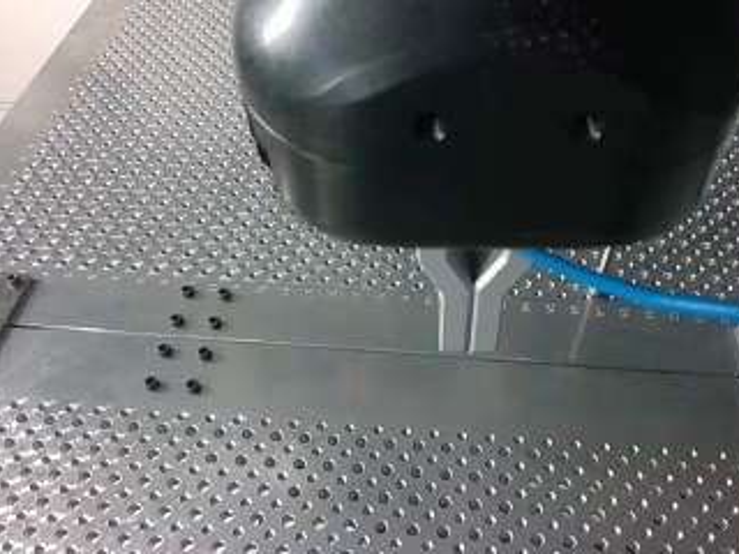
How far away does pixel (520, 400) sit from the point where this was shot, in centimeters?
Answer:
around 50.7 cm
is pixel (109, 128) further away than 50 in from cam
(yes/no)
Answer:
no
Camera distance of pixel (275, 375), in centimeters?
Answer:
around 52.9 cm
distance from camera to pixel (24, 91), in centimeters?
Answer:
around 79.0 cm
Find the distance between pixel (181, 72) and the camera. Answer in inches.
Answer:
around 31.9 in
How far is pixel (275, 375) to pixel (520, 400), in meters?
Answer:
around 0.183 m
